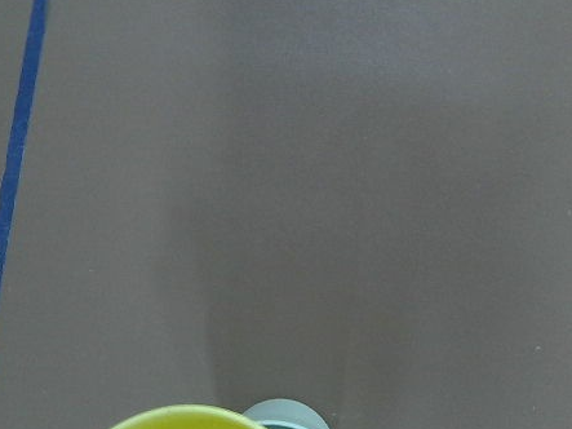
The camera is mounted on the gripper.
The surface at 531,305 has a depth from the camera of 32.4 cm.
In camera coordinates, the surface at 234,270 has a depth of 33.2 cm.
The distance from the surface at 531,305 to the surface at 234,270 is 16.3 cm.
